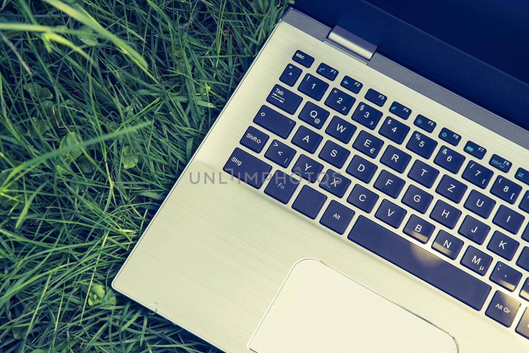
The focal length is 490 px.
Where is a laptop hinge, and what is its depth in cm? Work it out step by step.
Pixel: (351, 42)
Edge pixels: (329, 31), (374, 53)
Apparent size = √((374 - 329)² + (53 - 31)²) = 50 px
Physical size ≈ 3.3 cm
Depth = focal length × physical size / apparent size = 490 × 3.3 / 50 = 32.3 cm
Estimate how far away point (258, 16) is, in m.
0.36
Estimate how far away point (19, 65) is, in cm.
34.0
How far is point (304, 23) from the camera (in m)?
0.33
